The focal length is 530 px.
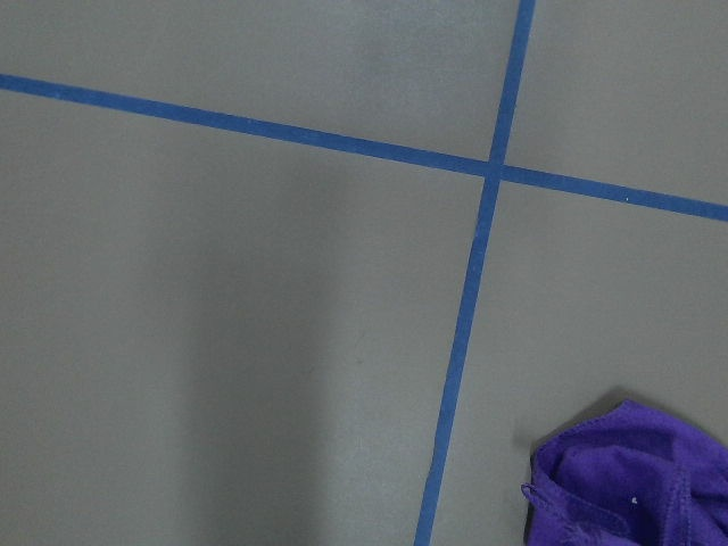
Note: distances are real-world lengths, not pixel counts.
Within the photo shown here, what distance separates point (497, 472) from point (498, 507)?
0.023 meters

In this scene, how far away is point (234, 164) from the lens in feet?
1.109

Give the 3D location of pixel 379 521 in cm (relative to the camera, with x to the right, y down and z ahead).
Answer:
(0.9, 16.3, 34.2)

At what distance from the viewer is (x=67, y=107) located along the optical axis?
1.121ft

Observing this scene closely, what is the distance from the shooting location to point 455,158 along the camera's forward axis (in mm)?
334

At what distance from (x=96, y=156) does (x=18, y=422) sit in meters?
0.184

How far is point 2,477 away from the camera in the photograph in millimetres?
349

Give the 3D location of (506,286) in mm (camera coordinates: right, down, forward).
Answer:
(90, 9, 337)

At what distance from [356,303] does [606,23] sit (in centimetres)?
23.6

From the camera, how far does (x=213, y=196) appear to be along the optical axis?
339 mm

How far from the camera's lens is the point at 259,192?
0.338 meters

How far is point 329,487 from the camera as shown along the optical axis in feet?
1.123

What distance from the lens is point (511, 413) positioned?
1.115 feet

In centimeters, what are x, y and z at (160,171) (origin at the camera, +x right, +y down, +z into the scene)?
(-13.2, -6.5, 34.0)

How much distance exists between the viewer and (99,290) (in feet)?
1.129

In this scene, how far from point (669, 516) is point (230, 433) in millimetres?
275

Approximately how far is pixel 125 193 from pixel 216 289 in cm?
8.6

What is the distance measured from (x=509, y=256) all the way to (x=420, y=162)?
83 mm
